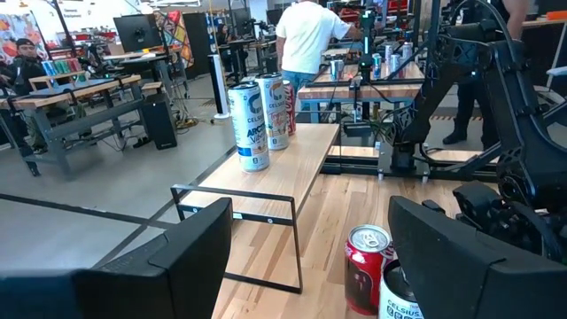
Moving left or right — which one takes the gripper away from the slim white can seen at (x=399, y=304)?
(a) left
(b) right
a
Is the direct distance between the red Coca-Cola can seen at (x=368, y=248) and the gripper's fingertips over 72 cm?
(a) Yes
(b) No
b
